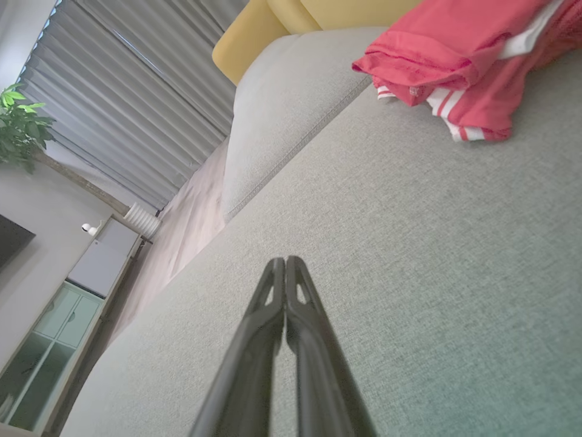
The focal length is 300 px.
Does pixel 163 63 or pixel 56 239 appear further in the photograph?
pixel 163 63

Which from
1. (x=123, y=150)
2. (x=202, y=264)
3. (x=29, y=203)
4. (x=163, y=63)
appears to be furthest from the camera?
(x=123, y=150)

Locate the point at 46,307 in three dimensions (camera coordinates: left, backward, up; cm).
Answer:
(166.7, -191.0, -60.1)

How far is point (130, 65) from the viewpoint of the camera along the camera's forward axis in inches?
129.38

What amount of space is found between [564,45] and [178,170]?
414.7 centimetres

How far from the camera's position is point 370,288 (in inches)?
7.46

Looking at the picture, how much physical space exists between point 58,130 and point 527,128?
453.6cm

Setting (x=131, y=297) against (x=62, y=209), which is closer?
(x=131, y=297)

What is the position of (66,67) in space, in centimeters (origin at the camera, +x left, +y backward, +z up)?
(242.4, -321.8, 164.2)

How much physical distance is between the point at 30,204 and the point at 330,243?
352.6 centimetres

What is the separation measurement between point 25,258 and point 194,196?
1497 millimetres

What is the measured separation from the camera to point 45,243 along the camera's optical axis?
2.560m

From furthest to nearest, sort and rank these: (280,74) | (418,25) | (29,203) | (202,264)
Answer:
(29,203)
(280,74)
(202,264)
(418,25)

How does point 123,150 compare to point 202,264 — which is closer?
point 202,264

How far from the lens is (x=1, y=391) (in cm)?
159.4

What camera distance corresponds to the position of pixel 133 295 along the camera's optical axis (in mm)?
2402

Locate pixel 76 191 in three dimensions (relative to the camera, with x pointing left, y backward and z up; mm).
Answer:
(2363, -3227, 300)

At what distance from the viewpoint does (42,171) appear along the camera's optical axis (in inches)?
121.28

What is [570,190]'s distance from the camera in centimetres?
14.6

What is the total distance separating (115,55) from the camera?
10.583 ft

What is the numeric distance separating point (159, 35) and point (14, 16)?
4.672 feet

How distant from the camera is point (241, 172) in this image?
0.705 meters

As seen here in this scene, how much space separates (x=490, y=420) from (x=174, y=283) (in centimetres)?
46.4
